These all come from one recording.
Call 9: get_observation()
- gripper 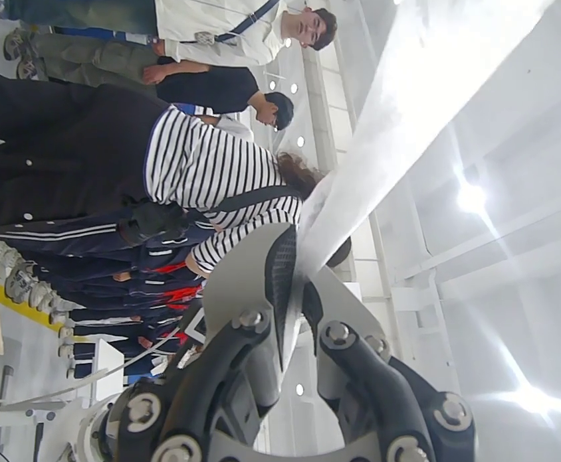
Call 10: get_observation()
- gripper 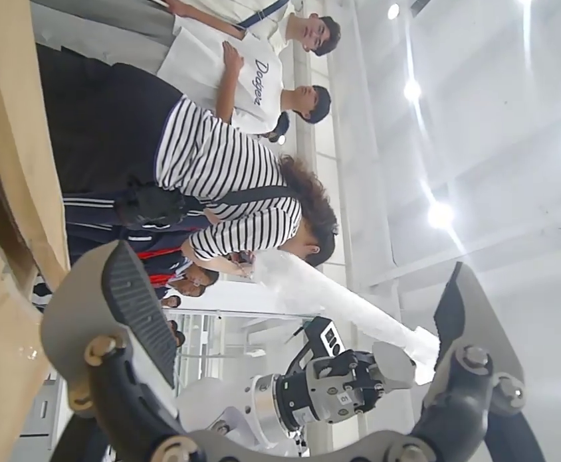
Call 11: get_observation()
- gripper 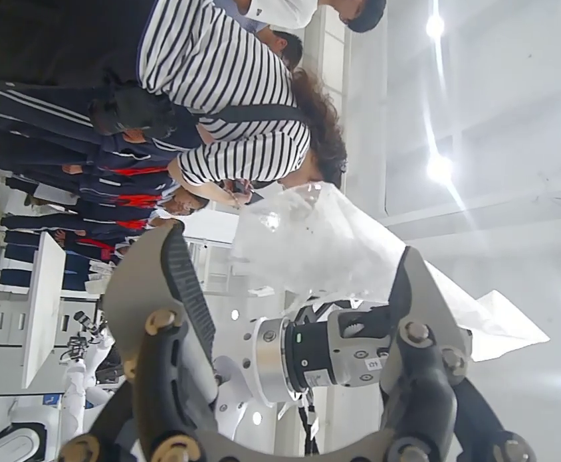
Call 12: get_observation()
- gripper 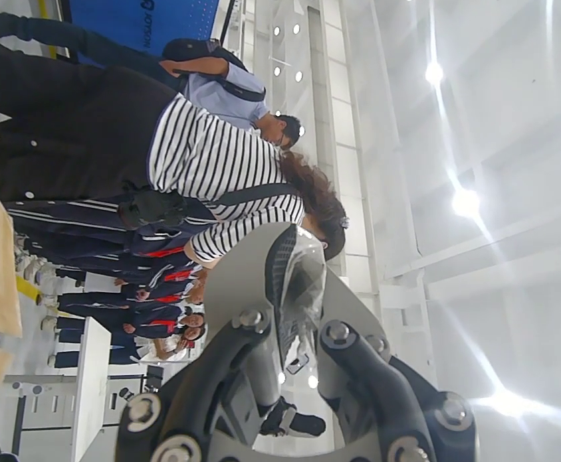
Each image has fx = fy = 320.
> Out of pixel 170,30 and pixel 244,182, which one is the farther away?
Pixel 170,30
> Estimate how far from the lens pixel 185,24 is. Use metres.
2.24 m
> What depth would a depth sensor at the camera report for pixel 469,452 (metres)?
0.06 m
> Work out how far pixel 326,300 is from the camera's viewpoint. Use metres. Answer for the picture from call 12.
0.11 m
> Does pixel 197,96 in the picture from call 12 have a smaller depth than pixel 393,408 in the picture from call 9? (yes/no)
No
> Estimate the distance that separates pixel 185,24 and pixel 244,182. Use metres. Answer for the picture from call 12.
1.98 m
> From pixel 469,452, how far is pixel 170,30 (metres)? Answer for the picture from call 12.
2.77 m
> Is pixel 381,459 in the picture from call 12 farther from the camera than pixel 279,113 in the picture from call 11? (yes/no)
No
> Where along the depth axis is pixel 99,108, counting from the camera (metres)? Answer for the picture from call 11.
0.76 m
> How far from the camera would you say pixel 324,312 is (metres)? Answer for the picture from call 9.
0.10 m
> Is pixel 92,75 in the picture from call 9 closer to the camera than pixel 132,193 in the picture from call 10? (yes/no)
No
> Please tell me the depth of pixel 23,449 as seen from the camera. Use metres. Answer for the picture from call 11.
1.30 m
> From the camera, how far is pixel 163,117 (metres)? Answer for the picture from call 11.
0.74 m
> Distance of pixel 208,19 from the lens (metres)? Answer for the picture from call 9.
1.65 m
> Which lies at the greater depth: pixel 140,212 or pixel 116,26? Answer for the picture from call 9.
Pixel 116,26
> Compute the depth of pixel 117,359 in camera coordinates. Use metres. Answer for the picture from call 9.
1.74 m
